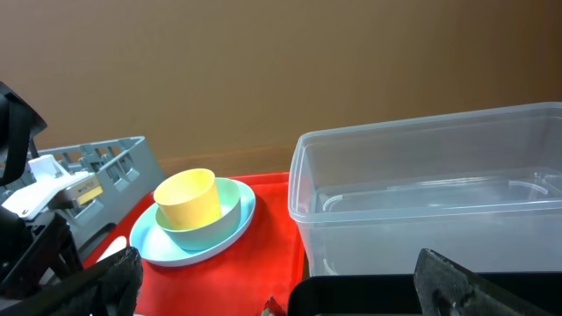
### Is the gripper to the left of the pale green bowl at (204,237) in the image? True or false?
False

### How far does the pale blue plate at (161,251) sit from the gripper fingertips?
Around 33.3 cm, I'd say.

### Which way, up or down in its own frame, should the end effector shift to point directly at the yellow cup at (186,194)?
For pointing at the yellow cup at (186,194), the required vertical shift in the gripper's frame is down.

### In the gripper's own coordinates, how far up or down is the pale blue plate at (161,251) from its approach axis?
Shift 19.9 cm down.

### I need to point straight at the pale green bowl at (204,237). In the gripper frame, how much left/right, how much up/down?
The gripper should go 9.2 cm left and 16.2 cm down.

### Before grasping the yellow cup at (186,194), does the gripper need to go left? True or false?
True

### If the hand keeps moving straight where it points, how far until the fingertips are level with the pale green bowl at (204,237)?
Looks like 20.2 cm.

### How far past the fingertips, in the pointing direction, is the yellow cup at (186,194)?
22.7 cm.

